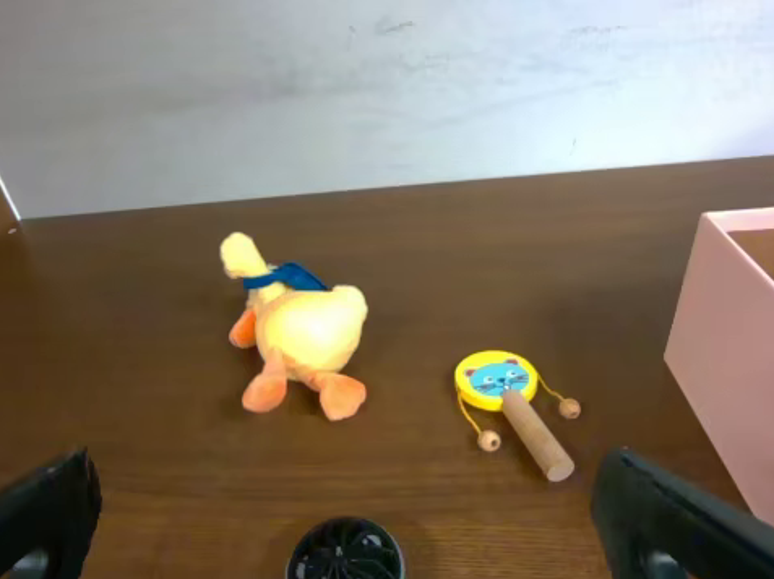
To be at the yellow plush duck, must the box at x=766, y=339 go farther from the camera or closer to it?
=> farther
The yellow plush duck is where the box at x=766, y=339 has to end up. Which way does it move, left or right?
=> left
